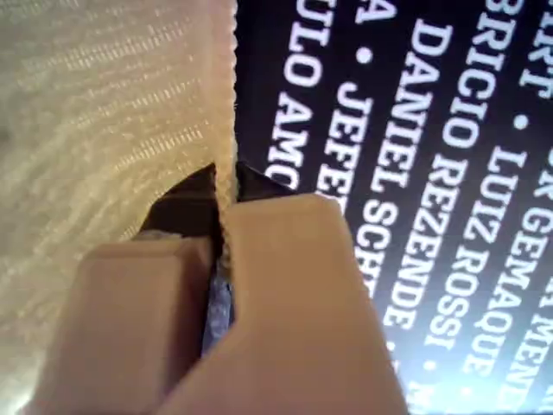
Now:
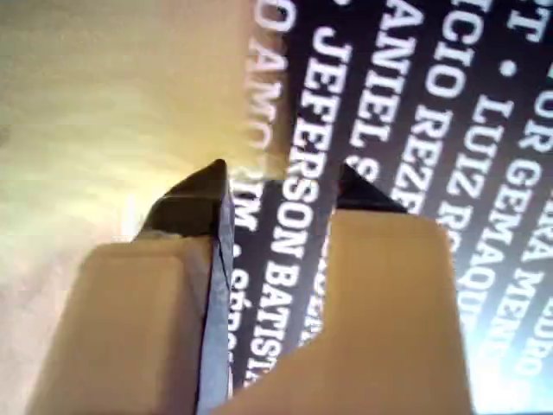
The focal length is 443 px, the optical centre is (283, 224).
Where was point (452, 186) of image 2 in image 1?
[468, 231]
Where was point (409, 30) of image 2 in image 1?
[426, 86]
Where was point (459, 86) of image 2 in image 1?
[474, 138]
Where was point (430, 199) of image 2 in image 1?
[447, 243]
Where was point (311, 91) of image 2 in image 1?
[335, 140]
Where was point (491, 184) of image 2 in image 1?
[506, 230]
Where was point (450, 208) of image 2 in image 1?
[467, 252]
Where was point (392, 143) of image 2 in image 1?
[410, 189]
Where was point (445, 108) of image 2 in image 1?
[461, 157]
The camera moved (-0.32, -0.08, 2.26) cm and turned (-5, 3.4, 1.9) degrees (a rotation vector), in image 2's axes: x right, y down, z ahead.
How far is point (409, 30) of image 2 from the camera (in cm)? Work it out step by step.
Same point in image 1: (426, 86)
Lens distortion: small
Without the rotation = (426, 86) rotated by (5, -3.4, -1.9) degrees = (396, 41)
Disparity in x = 396 − 409 = -13 px
Pixels from centre = 396 − 283 = 113 px
Depth = (focal length × move right − pixels from centre × move ahead) / disparity = (443 × (-0.32) − 113 × 2.26) / (-13) = (-141.76 − 255.38) / (-13) = -397.14 / (-13) = 30.5 cm
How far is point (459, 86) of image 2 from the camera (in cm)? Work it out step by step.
Same point in image 1: (474, 138)
Lens distortion: small
Without the rotation = (474, 138) rotated by (5, -3.4, -1.9) degrees = (444, 94)
Disparity in x = 444 − 459 = -15 px
Pixels from centre = 444 − 283 = 161 px
Depth = (focal length × move right − pixels from centre × move ahead) / disparity = (443 × (-0.32) − 161 × 2.26) / (-15) = (-141.76 − 363.86) / (-15) = -505.62 / (-15) = 33.7 cm
